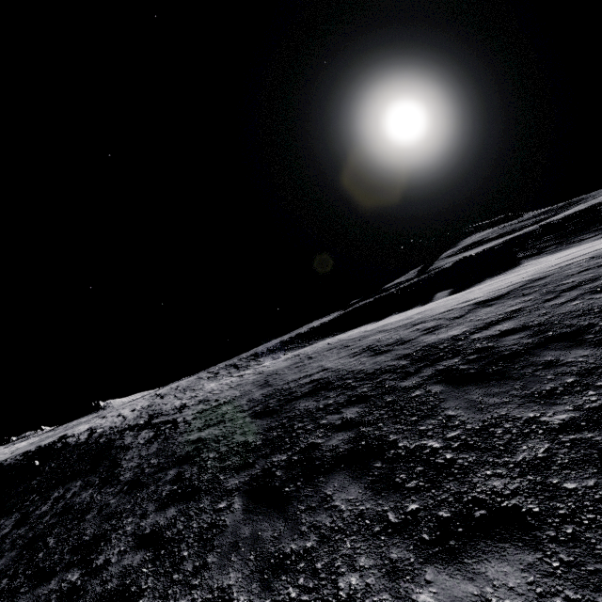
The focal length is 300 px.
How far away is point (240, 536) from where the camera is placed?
4328 millimetres

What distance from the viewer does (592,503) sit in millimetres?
2580

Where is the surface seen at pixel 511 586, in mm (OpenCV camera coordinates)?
(1607, 2182, 2301)

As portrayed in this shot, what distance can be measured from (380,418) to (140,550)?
4.76m

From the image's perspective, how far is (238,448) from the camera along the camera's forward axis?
7434 millimetres

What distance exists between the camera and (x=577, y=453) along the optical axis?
10.1 ft

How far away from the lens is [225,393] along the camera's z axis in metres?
15.7

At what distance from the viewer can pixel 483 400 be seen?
4707mm

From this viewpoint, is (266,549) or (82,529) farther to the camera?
(82,529)

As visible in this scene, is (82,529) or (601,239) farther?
(601,239)

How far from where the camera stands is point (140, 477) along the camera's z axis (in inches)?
344

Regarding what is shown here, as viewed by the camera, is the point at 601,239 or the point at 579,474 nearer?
the point at 579,474

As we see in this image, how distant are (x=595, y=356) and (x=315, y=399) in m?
5.79

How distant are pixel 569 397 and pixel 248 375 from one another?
16.5 meters

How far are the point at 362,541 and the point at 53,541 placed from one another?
8357 millimetres

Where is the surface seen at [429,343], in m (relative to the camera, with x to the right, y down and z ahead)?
(3.55, 1.18, 8.33)

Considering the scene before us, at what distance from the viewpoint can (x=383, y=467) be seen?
169 inches

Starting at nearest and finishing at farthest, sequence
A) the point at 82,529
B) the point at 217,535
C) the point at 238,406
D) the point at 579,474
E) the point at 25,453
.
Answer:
the point at 579,474 → the point at 217,535 → the point at 82,529 → the point at 238,406 → the point at 25,453

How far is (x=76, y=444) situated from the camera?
56.6ft

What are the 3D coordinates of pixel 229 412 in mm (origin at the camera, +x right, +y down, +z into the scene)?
(-2716, 4207, 11359)

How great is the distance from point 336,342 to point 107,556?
1273cm

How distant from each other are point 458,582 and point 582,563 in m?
0.91

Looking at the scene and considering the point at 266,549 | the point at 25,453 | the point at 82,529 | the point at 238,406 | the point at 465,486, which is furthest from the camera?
the point at 25,453
